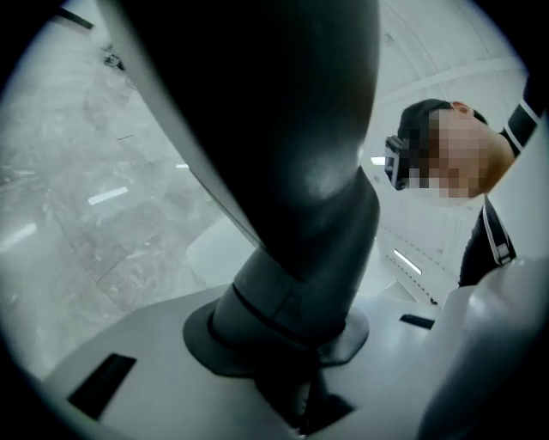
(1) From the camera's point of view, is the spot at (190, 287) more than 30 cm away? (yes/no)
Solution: yes
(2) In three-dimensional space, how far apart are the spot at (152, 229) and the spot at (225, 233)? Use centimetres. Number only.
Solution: 32
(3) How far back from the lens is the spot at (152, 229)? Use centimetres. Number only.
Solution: 42
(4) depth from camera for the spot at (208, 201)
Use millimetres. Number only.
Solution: 947
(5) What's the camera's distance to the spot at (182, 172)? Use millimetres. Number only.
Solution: 824
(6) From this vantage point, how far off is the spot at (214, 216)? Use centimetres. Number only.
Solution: 91
